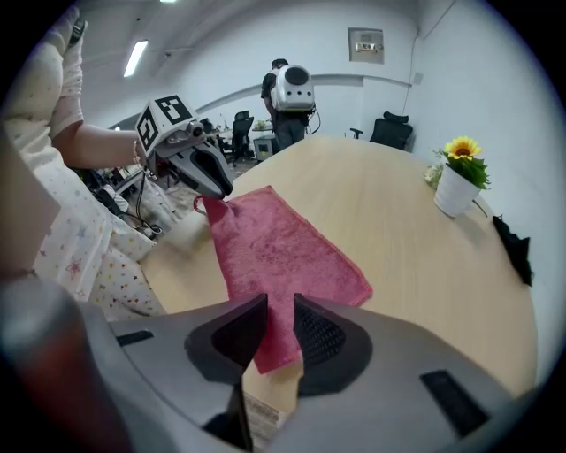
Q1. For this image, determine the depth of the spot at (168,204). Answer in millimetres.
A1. 1544 millimetres

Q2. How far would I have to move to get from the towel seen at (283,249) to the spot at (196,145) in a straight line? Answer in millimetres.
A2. 233 millimetres

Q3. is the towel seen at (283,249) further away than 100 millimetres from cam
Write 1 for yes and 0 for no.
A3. 1

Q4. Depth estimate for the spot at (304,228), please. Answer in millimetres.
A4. 202 millimetres

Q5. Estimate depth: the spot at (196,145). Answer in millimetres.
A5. 189 millimetres

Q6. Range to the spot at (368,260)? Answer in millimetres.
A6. 157 millimetres

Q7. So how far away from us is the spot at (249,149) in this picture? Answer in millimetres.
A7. 2337 millimetres

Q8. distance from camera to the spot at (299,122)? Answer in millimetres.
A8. 974 millimetres

